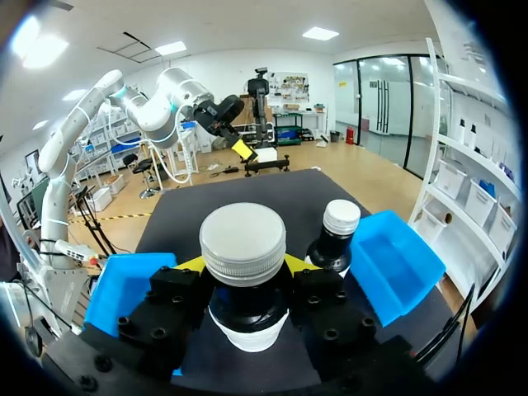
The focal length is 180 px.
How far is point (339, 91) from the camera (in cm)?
380.1
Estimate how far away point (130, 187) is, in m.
2.550
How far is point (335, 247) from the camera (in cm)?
17.0
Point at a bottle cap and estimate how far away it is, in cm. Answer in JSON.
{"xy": [242, 235], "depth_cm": 7.8}
